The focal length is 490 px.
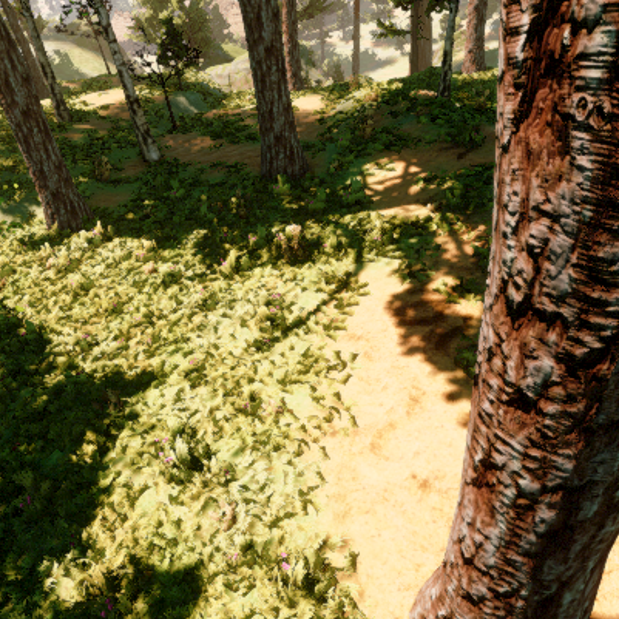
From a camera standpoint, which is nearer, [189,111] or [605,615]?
[605,615]

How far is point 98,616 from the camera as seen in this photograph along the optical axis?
519cm

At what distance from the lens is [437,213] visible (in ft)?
37.5

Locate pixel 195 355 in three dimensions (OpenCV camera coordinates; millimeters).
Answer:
(-2118, 853, 8770)

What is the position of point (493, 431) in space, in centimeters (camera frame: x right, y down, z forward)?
(91, 63, 267)

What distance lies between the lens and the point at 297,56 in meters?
26.7

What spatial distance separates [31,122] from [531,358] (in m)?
13.3

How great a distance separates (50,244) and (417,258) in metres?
9.69

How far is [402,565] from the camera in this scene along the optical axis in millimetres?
5472

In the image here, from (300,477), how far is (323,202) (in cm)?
758

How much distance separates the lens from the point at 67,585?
5.54 meters

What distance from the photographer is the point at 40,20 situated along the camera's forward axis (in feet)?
169

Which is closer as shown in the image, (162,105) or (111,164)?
(111,164)

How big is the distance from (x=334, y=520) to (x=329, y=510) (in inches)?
6.1

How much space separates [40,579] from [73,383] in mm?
3601

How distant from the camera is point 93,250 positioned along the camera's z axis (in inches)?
493

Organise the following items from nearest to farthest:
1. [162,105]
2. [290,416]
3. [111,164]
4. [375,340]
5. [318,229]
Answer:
[290,416] < [375,340] < [318,229] < [111,164] < [162,105]

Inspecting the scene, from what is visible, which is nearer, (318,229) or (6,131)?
(318,229)

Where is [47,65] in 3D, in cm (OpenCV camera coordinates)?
(-1105, -1021, 1968)

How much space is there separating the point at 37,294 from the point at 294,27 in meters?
21.1

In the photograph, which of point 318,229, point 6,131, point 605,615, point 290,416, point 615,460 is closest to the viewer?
point 615,460

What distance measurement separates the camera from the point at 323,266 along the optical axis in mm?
10561

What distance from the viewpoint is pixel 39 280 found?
11.4 meters
